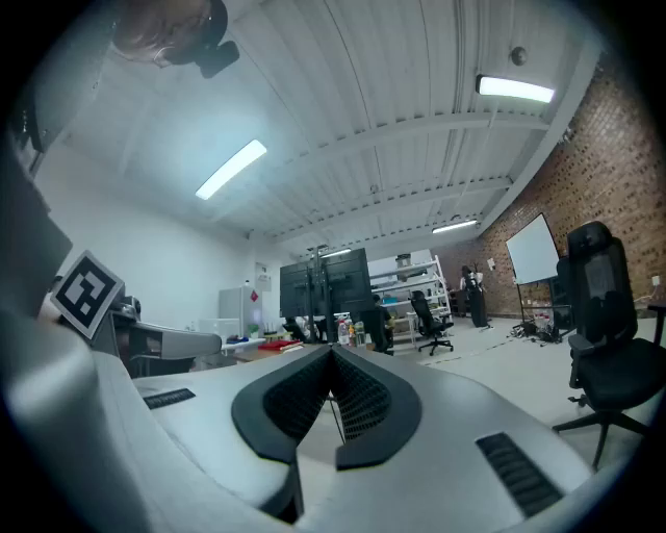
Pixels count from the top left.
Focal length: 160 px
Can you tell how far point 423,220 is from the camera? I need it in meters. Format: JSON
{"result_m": 4.01}
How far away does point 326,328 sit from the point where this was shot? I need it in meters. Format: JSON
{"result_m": 3.04}
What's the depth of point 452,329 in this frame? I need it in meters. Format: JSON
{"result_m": 3.76}
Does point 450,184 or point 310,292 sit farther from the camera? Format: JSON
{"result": "point 450,184"}
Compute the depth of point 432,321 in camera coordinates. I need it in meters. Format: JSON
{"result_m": 2.64}
